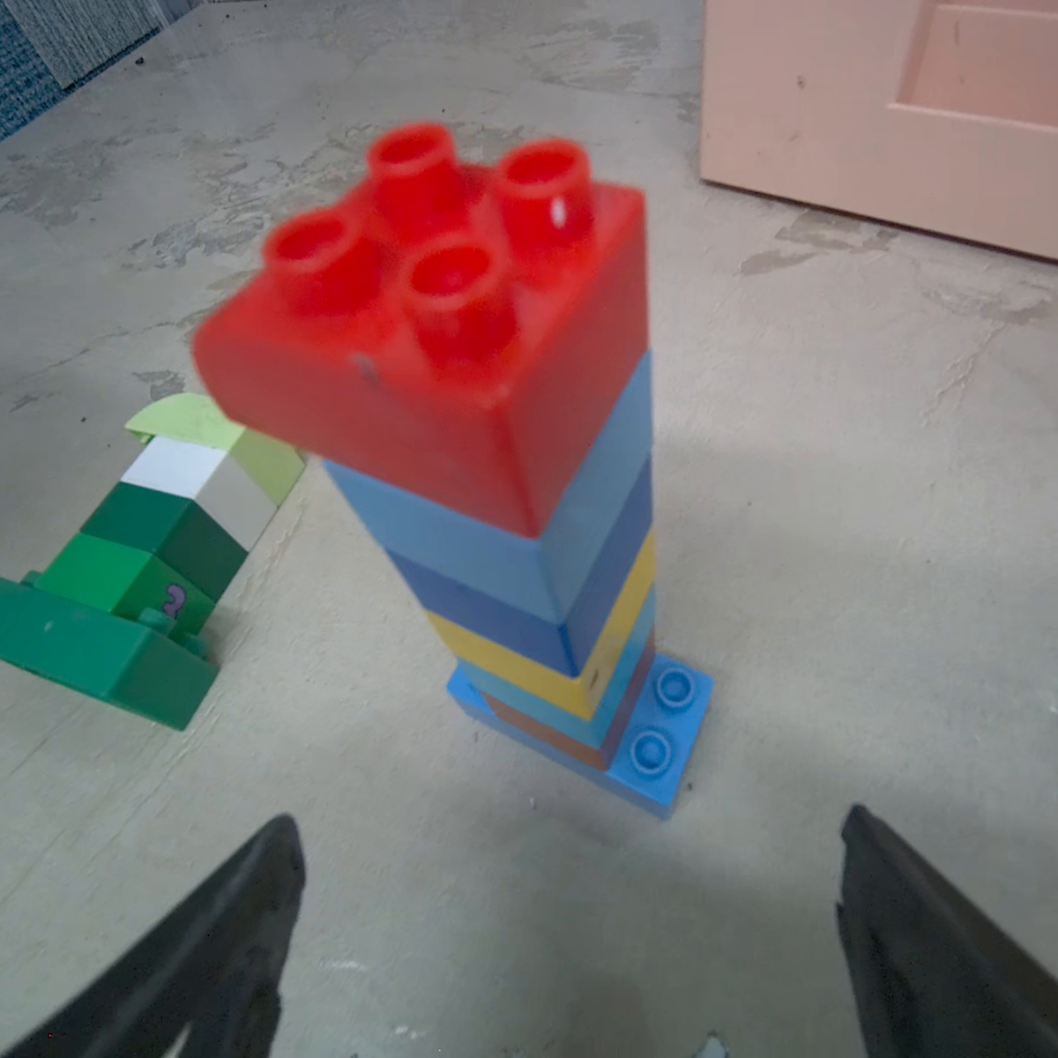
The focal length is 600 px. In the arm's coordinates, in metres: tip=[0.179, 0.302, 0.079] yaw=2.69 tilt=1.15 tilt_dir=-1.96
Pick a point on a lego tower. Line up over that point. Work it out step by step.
Lego tower: at (515, 438)
Where the gripper would land: (607, 921)
Gap right in the picture ~ 0.002 m
Gap up in the picture ~ 0.018 m
Picture right, in the arm's axes = (cos(yaw), sin(yaw)) = (cos(2.69), sin(2.69)) = (-0.900, 0.436)
Picture up, in the arm's axes = (-sin(yaw), cos(yaw)) = (-0.436, -0.900)
Move = gap right * picture right + gap up * picture up = 0.002 * (-0.900, 0.436) + 0.018 * (-0.436, -0.900) = (-0.010, -0.015) m
New position = tip + move = (0.179, 0.302) + (-0.010, -0.015) = (0.169, 0.287) m
Length of the move = sqrt((-0.010)**2 + (-0.015)**2) = 0.018 m
Lined up before moving (within 0.02 m)? 0.018 < 0.02, so yes
